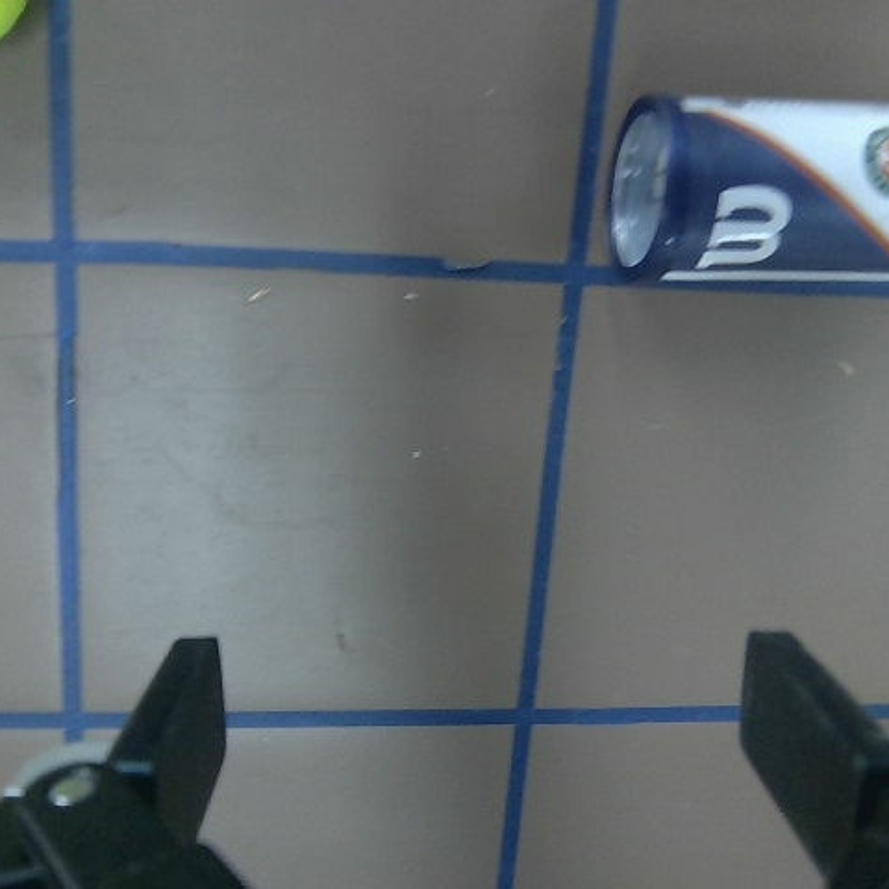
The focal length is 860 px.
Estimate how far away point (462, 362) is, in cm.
41.2
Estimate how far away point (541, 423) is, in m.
0.425
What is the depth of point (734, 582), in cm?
46.0
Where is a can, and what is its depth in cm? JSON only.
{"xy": [730, 189], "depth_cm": 33.8}
